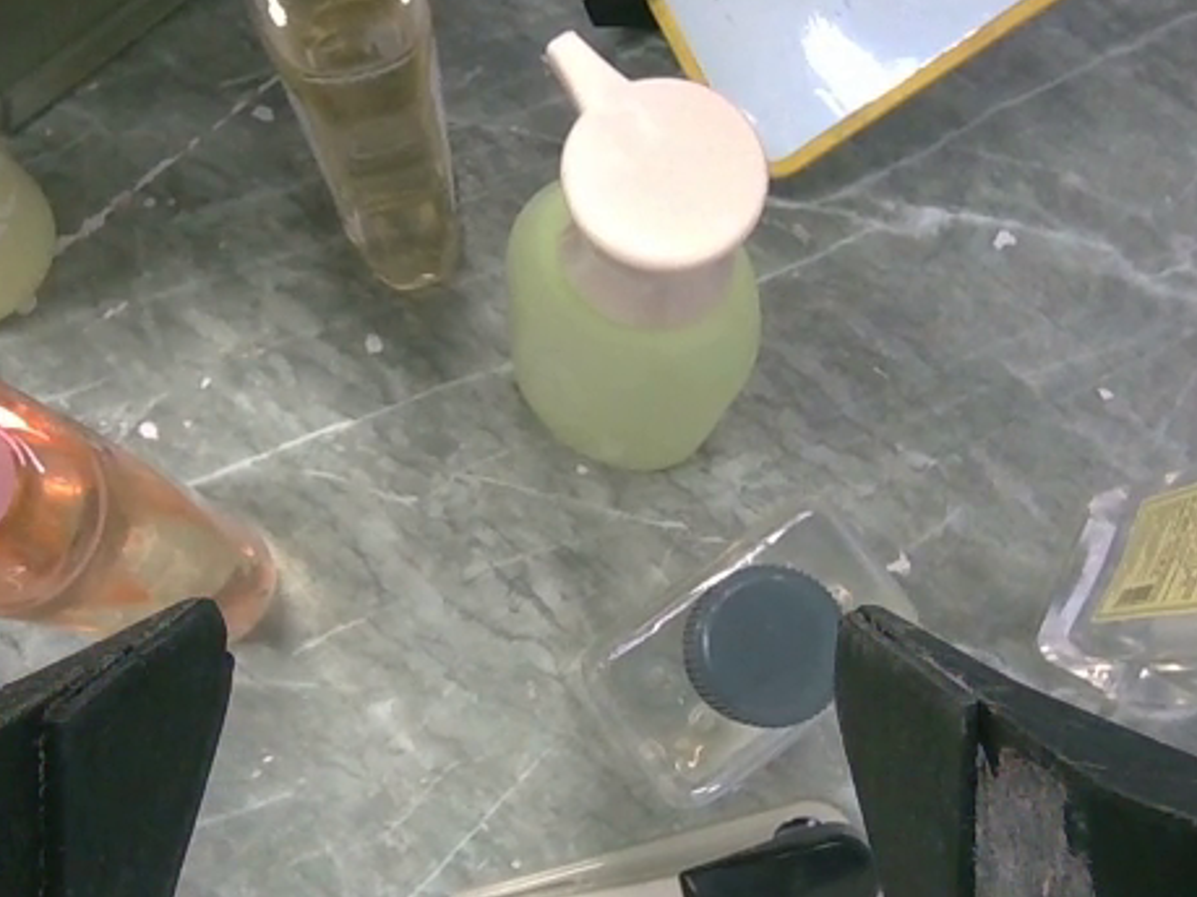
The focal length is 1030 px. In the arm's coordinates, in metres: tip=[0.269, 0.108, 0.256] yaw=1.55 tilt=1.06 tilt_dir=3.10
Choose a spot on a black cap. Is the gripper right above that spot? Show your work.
Black cap: at (762, 629)
Spot straight below the gripper: (546, 654)
Error right in the image ≈ 0.046 m
Error up in the image ≈ 0.001 m
Image right, in the arm's axes = (cos(yaw), sin(yaw)) = (cos(1.55), sin(1.55)) = (0.021, 1.000)
Image up, in the arm's axes = (-sin(yaw), cos(yaw)) = (-1.000, 0.021)
Move = error right · image right + error up · image up = 0.046 · (0.021, 1.000) + 0.001 · (-1.000, 0.021) = (0.000, 0.046) m
Target = tip + move = (0.269, 0.108) + (0.000, 0.046) = (0.269, 0.154) m
Length of the move = √(0.000² + 0.046²) = 0.046 m
Lined up (within 0.02 m)? 0.046 ≥ 0.02, so no
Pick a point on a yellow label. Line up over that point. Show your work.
Yellow label: at (1195, 538)
Spot straight below the gripper: (546, 654)
Error right in the image ≈ 0.204 m
Error up in the image ≈ 0.033 m
Image right, in the arm's axes = (cos(yaw), sin(yaw)) = (cos(1.55), sin(1.55)) = (0.021, 1.000)
Image up, in the arm's axes = (-sin(yaw), cos(yaw)) = (-1.000, 0.021)
Move = error right · image right + error up · image up = 0.204 · (0.021, 1.000) + 0.033 · (-1.000, 0.021) = (-0.029, 0.205) m
Target = tip + move = (0.269, 0.108) + (-0.029, 0.205) = (0.240, 0.313) m
Length of the move = √((-0.029)² + 0.205²) = 0.207 m
Lined up already (within 0.02 m)? 0.207 ≥ 0.02, so no
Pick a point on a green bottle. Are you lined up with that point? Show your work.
Green bottle: at (635, 290)
Spot straight below the gripper: (546, 654)
Error right in the image ≈ 0.021 m
Error up in the image ≈ 0.082 m
Image right, in the arm's axes = (cos(yaw), sin(yaw)) = (cos(1.55), sin(1.55)) = (0.021, 1.000)
Image up, in the arm's axes = (-sin(yaw), cos(yaw)) = (-1.000, 0.021)
Move = error right · image right + error up · image up = 0.021 · (0.021, 1.000) + 0.082 · (-1.000, 0.021) = (-0.082, 0.023) m
Target = tip + move = (0.269, 0.108) + (-0.082, 0.023) = (0.187, 0.131) m
Length of the move = √((-0.082)² + 0.023²) = 0.085 m
Lined up (within 0.02 m)? 0.085 ≥ 0.02, so no
